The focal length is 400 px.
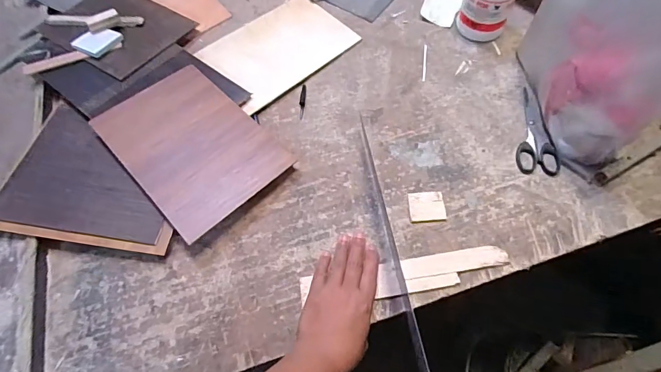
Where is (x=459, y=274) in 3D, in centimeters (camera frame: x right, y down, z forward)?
(16.0, 10.9, 50.5)

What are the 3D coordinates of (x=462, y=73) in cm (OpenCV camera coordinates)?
(21.6, -18.5, 64.9)

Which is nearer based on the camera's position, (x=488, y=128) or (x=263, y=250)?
(x=263, y=250)

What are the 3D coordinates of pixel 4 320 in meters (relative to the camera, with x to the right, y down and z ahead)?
(-0.392, 0.161, 0.494)

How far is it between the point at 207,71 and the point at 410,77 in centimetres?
32.9

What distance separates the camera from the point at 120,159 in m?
0.549

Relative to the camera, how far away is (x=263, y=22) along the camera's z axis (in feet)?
2.330

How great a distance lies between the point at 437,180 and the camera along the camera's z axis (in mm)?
567

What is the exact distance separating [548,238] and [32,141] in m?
0.748

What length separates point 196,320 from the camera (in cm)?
49.8

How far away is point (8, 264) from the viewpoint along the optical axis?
524 millimetres

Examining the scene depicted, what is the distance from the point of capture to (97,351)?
488 mm

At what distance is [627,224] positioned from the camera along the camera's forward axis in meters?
0.526

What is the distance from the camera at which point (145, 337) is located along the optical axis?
490 millimetres

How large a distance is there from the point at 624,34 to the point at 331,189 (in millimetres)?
391

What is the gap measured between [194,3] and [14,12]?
13.19 inches

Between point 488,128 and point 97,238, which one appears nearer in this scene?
point 97,238

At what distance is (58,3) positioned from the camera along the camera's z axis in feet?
2.435

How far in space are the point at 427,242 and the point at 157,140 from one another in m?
0.401

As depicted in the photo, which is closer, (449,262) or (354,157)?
(449,262)

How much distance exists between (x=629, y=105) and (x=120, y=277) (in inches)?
25.91
